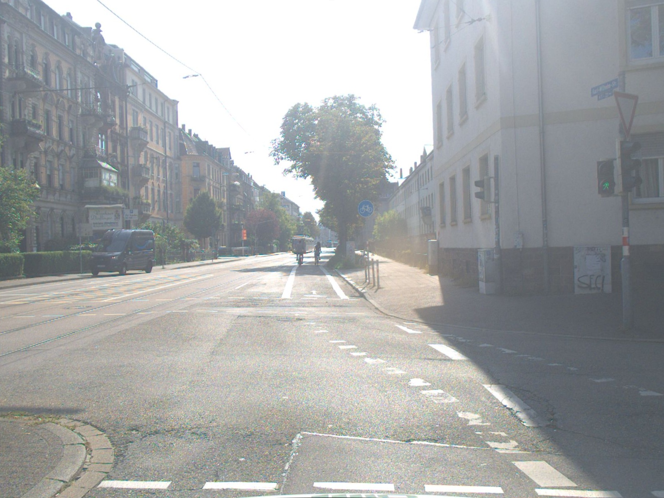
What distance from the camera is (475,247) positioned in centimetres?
2001

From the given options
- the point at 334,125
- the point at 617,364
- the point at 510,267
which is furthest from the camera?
the point at 334,125

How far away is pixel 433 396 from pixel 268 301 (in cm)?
1166

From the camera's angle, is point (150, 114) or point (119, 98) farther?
point (150, 114)

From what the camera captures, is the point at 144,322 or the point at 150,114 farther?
the point at 150,114

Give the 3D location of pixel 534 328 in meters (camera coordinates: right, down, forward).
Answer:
(3.57, 1.34, 11.86)

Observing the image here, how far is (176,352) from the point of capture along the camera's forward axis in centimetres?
931

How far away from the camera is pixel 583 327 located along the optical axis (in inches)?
461

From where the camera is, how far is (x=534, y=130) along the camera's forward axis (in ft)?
52.7

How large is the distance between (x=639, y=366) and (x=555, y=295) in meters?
7.53

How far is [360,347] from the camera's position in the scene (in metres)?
9.51

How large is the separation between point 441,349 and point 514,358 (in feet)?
3.61

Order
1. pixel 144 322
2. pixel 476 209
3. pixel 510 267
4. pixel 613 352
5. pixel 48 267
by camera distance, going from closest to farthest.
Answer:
pixel 613 352, pixel 144 322, pixel 510 267, pixel 476 209, pixel 48 267

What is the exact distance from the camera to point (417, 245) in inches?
1464

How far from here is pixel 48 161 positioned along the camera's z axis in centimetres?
5095

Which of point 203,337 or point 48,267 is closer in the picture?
point 203,337

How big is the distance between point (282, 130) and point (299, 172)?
21.8 feet

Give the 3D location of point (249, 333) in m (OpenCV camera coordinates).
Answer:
(-1.40, 1.36, 11.43)

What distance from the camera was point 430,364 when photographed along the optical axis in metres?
8.09

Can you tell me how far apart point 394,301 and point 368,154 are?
2956cm

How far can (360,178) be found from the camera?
45.3m

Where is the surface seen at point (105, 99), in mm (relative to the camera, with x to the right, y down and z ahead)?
(-21405, -13475, 63111)

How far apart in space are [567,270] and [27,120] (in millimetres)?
39777
